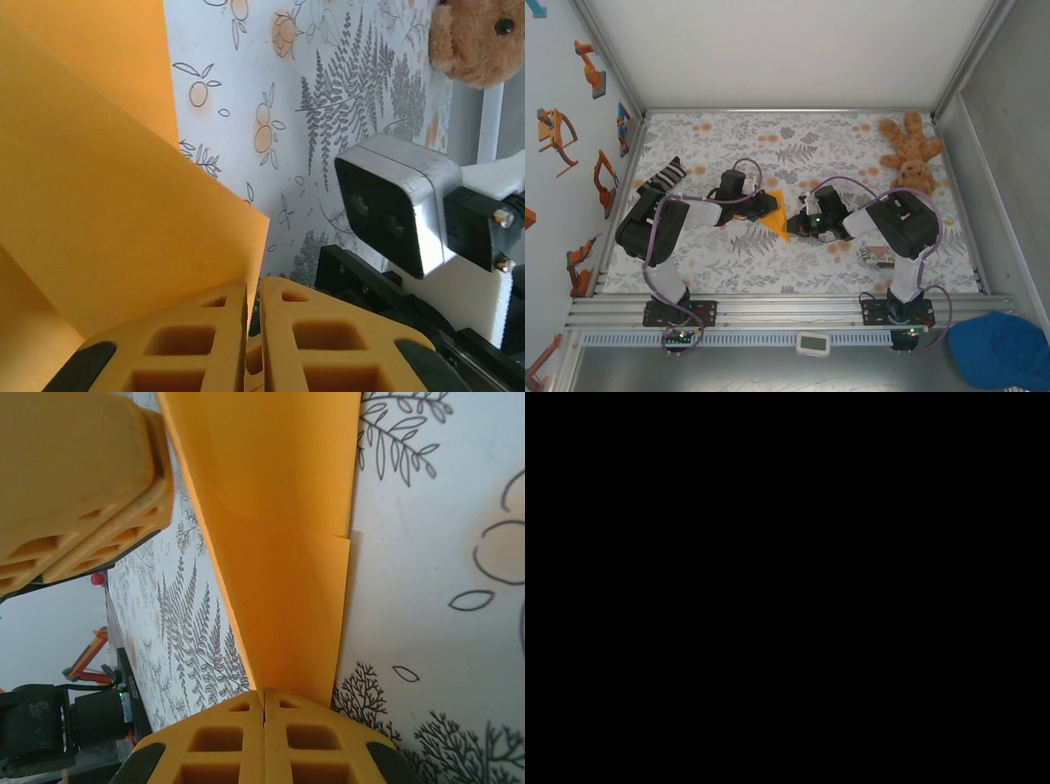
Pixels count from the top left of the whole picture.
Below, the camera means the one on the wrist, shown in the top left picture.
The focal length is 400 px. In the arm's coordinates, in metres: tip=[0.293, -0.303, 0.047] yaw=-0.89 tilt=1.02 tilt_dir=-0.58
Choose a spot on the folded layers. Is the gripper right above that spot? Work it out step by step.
Folded layers: at (49, 161)
Where the gripper would land: (251, 297)
Error right in the image ~ -0.037 m
Error up in the image ~ 0.039 m
Image right, in the arm's axes = (cos(yaw), sin(yaw)) = (cos(-0.89), sin(-0.89)) = (0.629, -0.777)
Image up, in the arm's axes = (-sin(yaw), cos(yaw)) = (0.777, 0.629)
Move = error right * image right + error up * image up = -0.037 * (0.629, -0.777) + 0.039 * (0.777, 0.629) = (0.007, 0.053) m
Target = tip + move = (0.293, -0.303) + (0.007, 0.053) = (0.300, -0.250) m
Distance to move = sqrt(0.007**2 + 0.053**2) = 0.053 m
Lined up (within 0.02 m)? 0.053 >= 0.02, so no
